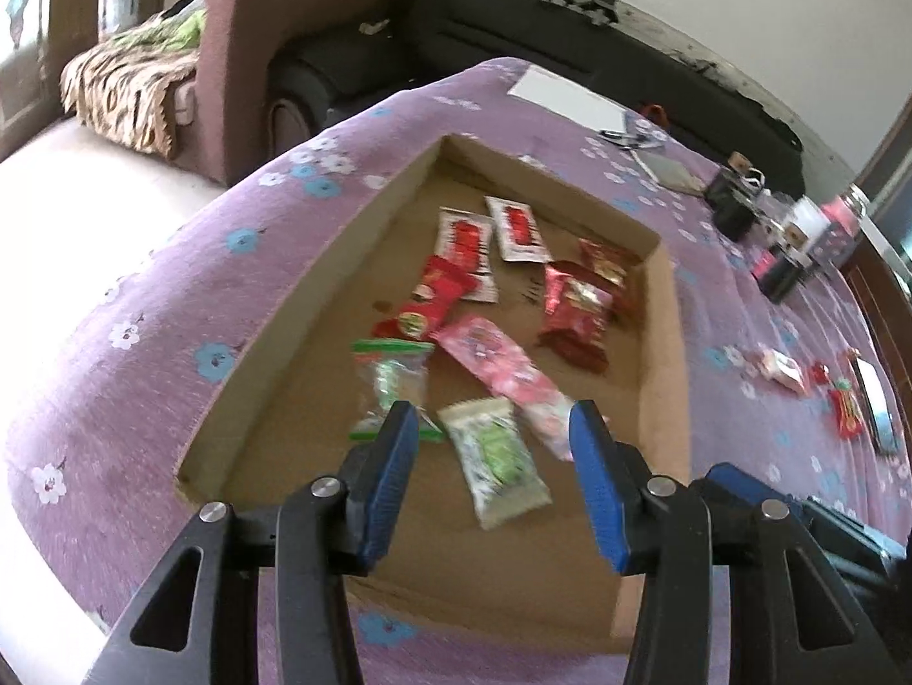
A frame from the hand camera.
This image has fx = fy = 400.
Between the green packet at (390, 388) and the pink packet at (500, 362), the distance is 5.6 centimetres.
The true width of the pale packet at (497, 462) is 3.1 centimetres.
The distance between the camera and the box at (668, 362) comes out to 23.5 centimetres.
